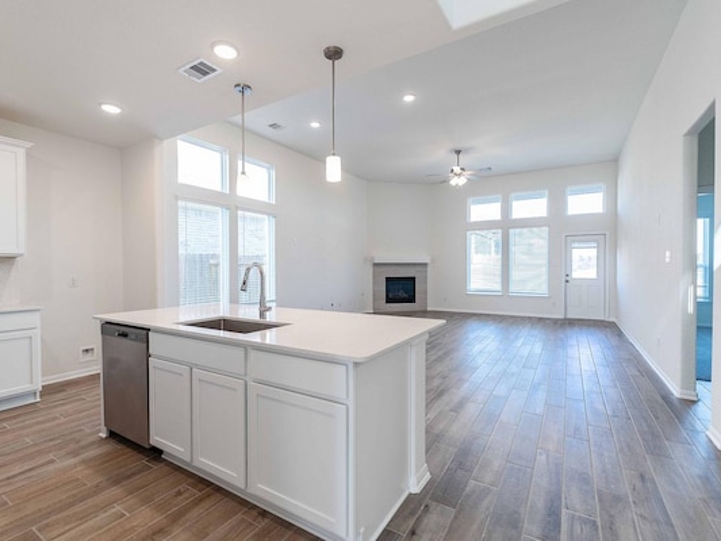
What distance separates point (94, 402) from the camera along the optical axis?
3348mm

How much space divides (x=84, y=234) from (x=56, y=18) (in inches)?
106

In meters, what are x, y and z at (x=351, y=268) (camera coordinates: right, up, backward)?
(-0.23, 0.05, -8.43)

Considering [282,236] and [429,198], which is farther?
[429,198]

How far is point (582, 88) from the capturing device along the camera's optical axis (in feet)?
14.3

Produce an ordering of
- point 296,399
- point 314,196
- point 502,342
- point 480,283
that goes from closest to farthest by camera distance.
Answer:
1. point 296,399
2. point 502,342
3. point 314,196
4. point 480,283

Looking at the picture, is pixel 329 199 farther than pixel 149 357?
Yes

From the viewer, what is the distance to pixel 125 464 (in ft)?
7.46

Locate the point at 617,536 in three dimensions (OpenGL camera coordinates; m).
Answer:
(1.16, -1.20, -1.66)

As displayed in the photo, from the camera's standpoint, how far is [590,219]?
7817mm

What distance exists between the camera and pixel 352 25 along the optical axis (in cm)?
222

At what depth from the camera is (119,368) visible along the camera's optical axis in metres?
2.50

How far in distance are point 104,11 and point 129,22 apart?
5.0 inches

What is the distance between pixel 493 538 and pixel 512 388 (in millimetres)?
2167

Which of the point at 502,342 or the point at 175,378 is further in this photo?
the point at 502,342

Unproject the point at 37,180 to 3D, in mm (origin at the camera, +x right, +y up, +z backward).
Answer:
(-3447, 959, -3750)

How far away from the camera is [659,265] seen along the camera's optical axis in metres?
4.03

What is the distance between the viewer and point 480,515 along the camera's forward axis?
1802 millimetres

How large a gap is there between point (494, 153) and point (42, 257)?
23.0 feet

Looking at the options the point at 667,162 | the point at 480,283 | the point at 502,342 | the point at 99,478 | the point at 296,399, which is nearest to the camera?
the point at 296,399

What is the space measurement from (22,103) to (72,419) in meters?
2.85

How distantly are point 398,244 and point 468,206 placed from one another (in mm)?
1979

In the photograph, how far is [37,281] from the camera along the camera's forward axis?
3779 mm
